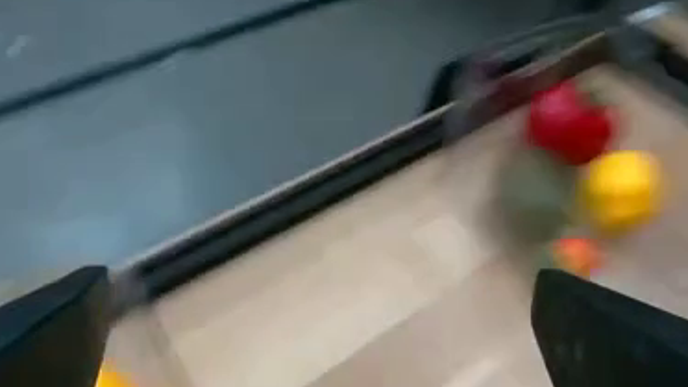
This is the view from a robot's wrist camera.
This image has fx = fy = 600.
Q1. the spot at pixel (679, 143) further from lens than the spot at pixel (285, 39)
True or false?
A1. false

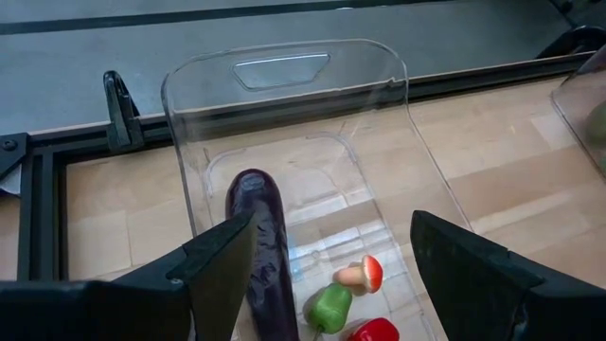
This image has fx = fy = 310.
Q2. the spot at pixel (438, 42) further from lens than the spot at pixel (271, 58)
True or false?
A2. true

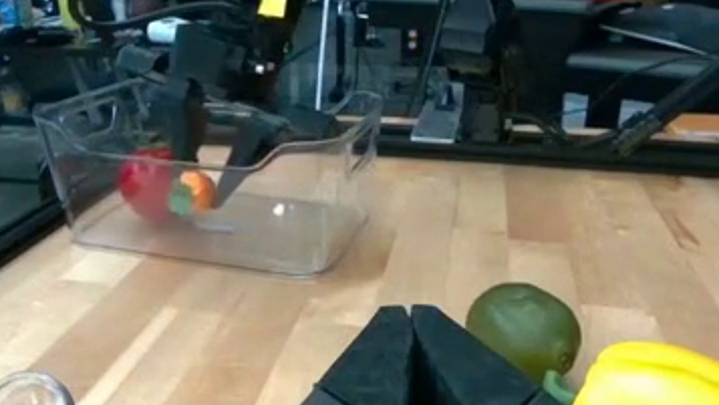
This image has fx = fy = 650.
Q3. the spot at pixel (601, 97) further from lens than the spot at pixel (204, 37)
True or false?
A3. true

